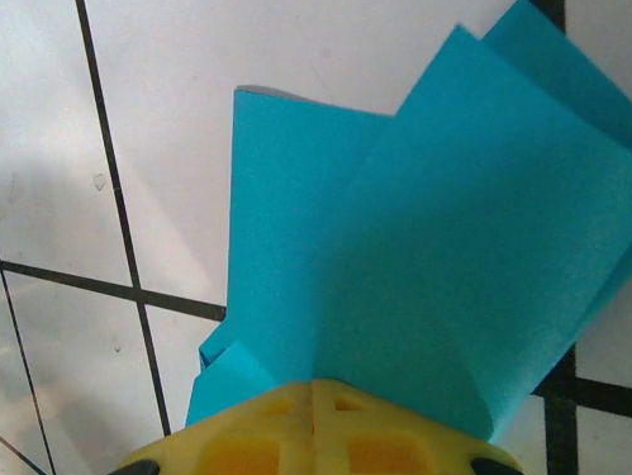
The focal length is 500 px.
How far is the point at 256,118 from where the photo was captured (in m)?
0.086

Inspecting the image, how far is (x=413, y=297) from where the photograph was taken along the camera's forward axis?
7.1 centimetres

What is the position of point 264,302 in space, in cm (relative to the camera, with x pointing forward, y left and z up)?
(9.4, 1.0, -1.2)

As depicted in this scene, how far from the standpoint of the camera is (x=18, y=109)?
147 millimetres

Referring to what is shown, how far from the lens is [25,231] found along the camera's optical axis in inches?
6.54

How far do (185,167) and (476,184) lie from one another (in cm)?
6.4

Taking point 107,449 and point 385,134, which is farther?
point 107,449

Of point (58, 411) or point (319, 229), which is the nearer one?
point (319, 229)

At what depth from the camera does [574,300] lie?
0.058m

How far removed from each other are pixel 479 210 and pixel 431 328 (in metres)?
0.019

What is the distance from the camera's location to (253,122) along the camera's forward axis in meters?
0.087

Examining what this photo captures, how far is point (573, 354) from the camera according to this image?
6.4 cm

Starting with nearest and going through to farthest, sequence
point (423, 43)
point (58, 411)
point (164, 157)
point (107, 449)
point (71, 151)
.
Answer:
point (423, 43) < point (164, 157) < point (71, 151) < point (107, 449) < point (58, 411)

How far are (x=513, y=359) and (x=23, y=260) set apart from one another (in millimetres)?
170

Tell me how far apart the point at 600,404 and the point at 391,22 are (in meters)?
0.056

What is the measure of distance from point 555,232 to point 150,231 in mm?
90

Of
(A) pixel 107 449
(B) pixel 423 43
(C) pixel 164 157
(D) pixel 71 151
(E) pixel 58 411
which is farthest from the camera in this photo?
(E) pixel 58 411

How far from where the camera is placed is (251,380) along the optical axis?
102 mm

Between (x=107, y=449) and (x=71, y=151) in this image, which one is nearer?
(x=71, y=151)

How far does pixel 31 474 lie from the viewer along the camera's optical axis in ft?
0.774

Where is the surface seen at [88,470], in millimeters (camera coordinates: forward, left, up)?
(185, 85, -87)

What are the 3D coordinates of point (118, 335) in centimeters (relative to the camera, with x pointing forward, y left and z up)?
(14.2, 5.7, -2.8)

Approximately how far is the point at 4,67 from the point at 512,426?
162 millimetres
